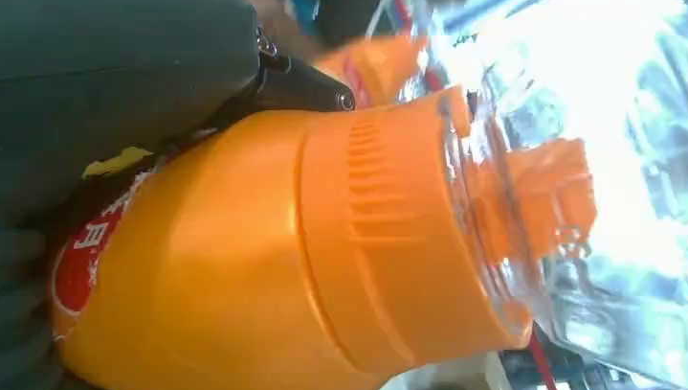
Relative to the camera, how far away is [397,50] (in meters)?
0.439

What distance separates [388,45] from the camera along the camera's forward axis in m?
0.440

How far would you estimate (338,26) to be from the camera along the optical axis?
34.47 inches

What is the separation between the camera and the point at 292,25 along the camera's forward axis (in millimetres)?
809

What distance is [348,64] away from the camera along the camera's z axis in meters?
0.446

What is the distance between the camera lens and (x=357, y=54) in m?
0.444
